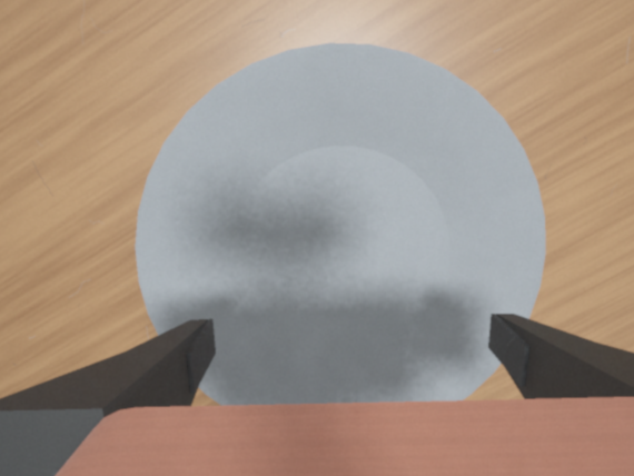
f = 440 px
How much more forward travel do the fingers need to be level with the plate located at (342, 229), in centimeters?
About 9.9 centimeters, forward only.
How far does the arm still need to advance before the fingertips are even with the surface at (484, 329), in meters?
0.090 meters from the fingertips.
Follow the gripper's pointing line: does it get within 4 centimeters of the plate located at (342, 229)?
yes
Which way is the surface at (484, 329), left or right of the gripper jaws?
Right, no doubt.
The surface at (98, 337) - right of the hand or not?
no
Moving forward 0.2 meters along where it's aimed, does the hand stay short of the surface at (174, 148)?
no
